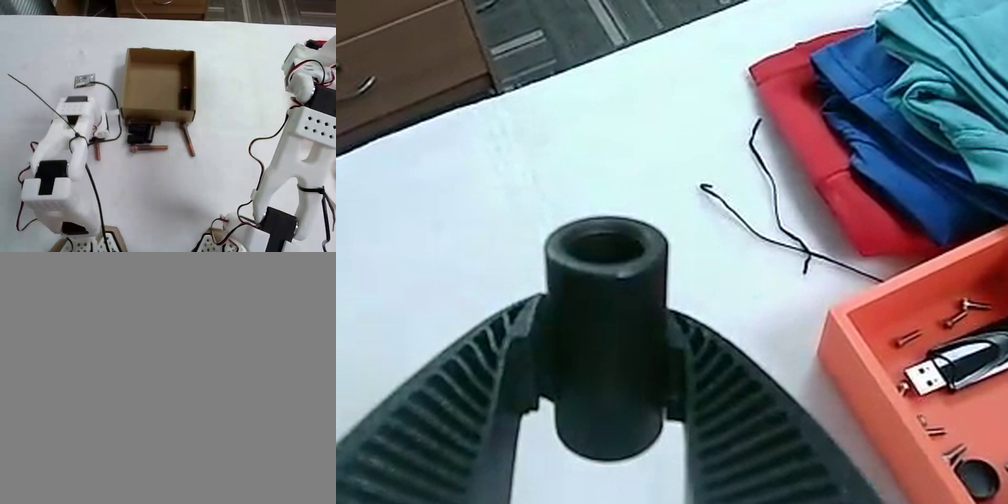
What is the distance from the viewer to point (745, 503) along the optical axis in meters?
0.09

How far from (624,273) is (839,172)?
26.4 cm

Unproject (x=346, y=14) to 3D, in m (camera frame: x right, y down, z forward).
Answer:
(-0.501, -0.367, 1.093)

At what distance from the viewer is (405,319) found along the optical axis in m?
0.37

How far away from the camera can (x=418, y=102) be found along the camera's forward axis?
128.9 centimetres

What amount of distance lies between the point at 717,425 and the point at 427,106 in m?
1.31

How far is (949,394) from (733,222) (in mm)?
128

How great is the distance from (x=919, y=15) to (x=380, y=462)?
33.7 centimetres

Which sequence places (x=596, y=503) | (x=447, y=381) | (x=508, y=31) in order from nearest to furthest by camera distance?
(x=447, y=381)
(x=596, y=503)
(x=508, y=31)

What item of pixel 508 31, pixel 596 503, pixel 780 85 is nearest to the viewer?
pixel 596 503

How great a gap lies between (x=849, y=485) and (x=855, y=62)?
32.4 cm

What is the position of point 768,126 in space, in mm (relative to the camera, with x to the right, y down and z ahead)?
(53, -70, 405)

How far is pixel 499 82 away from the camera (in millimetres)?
1285

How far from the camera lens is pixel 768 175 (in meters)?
0.39

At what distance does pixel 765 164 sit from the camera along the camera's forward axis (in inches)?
15.48

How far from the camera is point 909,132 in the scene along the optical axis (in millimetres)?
344

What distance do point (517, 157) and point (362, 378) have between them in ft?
0.47

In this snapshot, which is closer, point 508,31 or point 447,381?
point 447,381

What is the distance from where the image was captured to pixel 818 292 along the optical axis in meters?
0.36

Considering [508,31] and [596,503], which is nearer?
[596,503]

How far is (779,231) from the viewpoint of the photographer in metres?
0.37

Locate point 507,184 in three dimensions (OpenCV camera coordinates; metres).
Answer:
(-0.091, -0.038, 0.402)

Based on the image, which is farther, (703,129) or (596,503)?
(703,129)
